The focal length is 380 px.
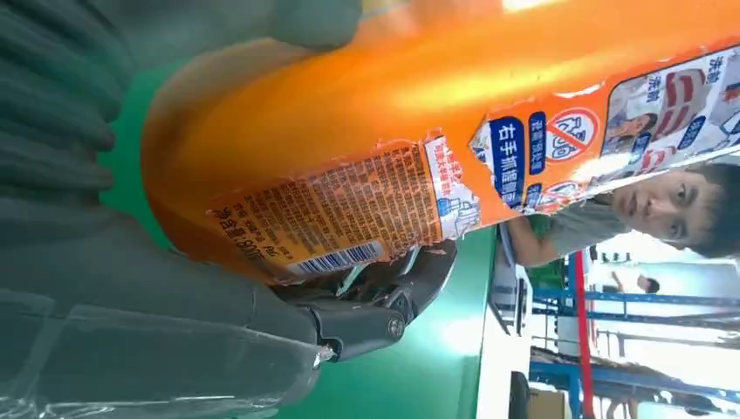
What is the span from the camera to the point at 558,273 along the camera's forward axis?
247.9cm

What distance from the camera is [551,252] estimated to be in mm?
1018

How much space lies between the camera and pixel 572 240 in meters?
0.999
